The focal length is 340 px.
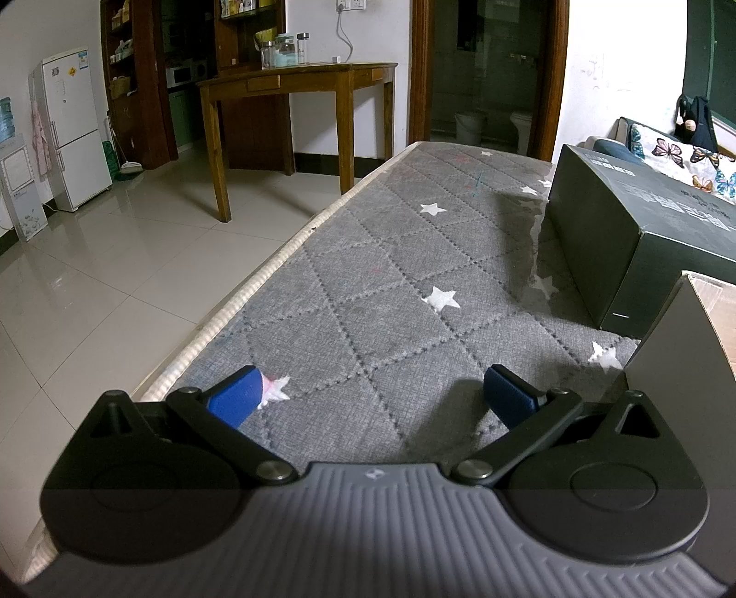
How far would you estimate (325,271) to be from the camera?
225mm

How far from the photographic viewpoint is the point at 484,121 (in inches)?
112.50

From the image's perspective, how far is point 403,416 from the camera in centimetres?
14.1

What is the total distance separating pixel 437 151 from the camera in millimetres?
451

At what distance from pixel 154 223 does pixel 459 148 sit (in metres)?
1.92

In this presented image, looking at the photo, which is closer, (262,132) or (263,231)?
(263,231)

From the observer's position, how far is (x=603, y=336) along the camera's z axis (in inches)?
6.81

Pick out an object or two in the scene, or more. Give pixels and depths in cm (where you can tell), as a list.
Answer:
- cardboard box (690, 340)
- star-patterned table cover (391, 275): 22.0 cm
- dark box (644, 221): 14.7 cm

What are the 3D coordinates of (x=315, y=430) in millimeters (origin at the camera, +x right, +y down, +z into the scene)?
(-25, 60, 134)

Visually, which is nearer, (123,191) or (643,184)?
(643,184)

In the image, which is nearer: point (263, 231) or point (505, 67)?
point (263, 231)

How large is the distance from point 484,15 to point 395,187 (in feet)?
12.00

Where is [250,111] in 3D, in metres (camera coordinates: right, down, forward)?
(-0.879, -1.244, 2.085)

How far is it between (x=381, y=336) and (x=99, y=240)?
2.26 metres

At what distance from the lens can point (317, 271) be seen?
225mm

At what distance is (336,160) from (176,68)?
8.220 ft

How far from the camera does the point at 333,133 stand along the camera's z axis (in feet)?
6.68

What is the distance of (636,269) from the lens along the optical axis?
14.8cm
